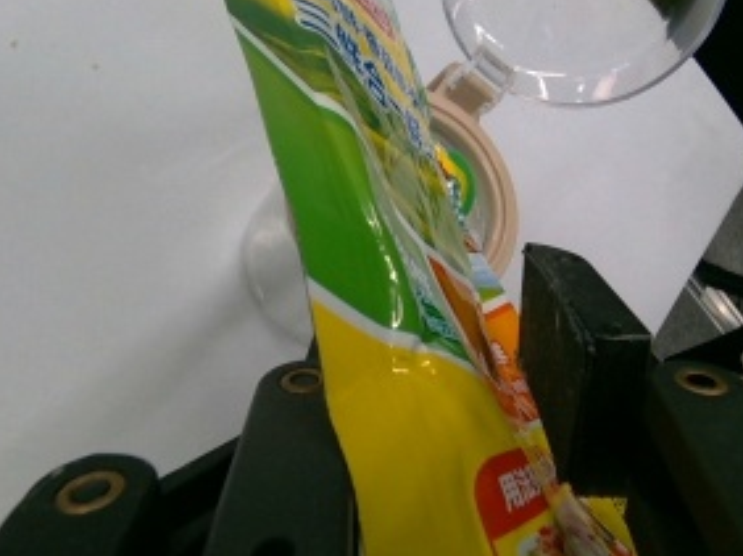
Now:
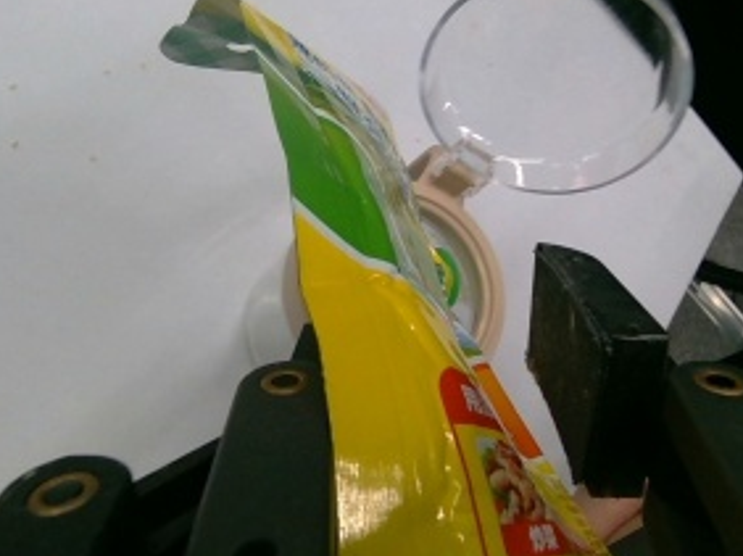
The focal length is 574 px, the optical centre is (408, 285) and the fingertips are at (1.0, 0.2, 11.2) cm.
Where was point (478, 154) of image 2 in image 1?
[497, 62]
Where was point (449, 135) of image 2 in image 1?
[468, 37]
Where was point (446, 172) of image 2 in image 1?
[463, 84]
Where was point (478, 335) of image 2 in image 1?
[489, 251]
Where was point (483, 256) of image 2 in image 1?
[498, 177]
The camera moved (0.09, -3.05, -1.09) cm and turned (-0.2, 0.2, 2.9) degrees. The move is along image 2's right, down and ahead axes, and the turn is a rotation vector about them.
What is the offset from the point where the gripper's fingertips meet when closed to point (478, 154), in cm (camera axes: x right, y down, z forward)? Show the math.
In image 1: (497, 62)
Lens distortion: small
With the camera's turn undone = (497, 62) rotated by (0.2, -0.2, -2.9) degrees = (484, 56)
Disparity in y = 56 - 154 = -98 px
Pixels from centre = 56 - 285 = -229 px
Depth = (focal length * move down - pixels from centre * move ahead) / disparity = (574 * (-3.05) - (-229) * (-1.09)) / (-98) = (-1750.7 - 249.61) / (-98) = -2000.31 / (-98) = 20.4 cm
Right of the camera = (x - centre x) * depth / focal length = (478 - 408) * 20.4 / 574 = 2.5 cm
Down from the camera = (y - centre y) * depth / focal length = (154 - 285) * 20.4 / 574 = -4.7 cm
From the fingertips = (right, down, depth) - fingertips = (2.5, -4.7, 20.4) - (1.0, 0.2, 11.2) = (1.5, -4.9, 9.2) cm
Between the fingers? no
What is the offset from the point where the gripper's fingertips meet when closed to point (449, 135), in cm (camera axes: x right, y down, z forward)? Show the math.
In image 1: (468, 37)
Lens distortion: small
With the camera's turn undone = (468, 37) rotated by (0.2, -0.2, -2.9) degrees = (453, 32)
Disparity in y = 32 - 135 = -103 px
Pixels from centre = 32 - 285 = -253 px
Depth = (focal length * move down - pixels from centre * move ahead) / disparity = (574 * (-3.05) - (-253) * (-1.09)) / (-103) = (-1750.7 - 275.77) / (-103) = -2026.47 / (-103) = 19.7 cm
Right of the camera = (x - centre x) * depth / focal length = (449 - 408) * 19.7 / 574 = 1.4 cm
Down from the camera = (y - centre y) * depth / focal length = (135 - 285) * 19.7 / 574 = -5.1 cm
From the fingertips = (right, down, depth) - fingertips = (1.4, -5.1, 19.7) - (1.0, 0.2, 11.2) = (0.4, -5.3, 8.5) cm
Between the fingers? no
